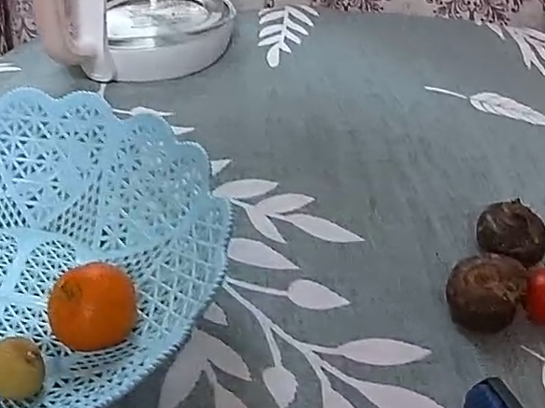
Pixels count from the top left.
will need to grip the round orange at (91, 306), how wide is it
Approximately 0.038 m.
